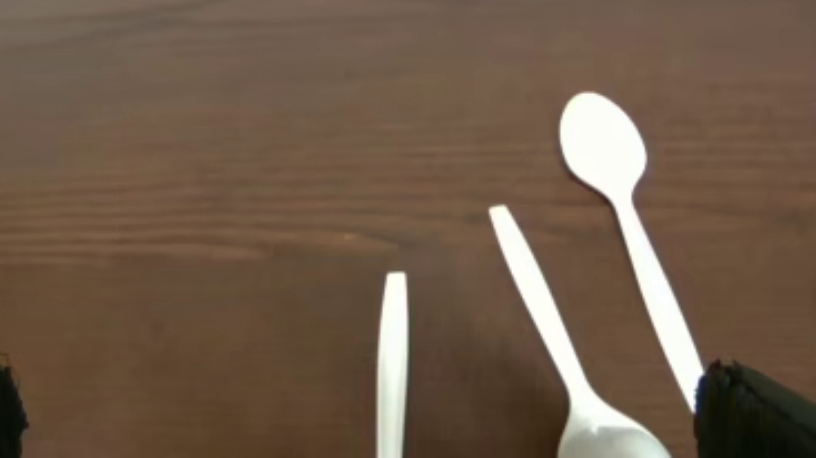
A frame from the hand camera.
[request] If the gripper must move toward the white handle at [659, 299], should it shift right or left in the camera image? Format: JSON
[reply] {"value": "right"}
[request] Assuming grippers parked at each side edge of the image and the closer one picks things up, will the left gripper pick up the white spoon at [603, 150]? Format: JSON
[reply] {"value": "no"}
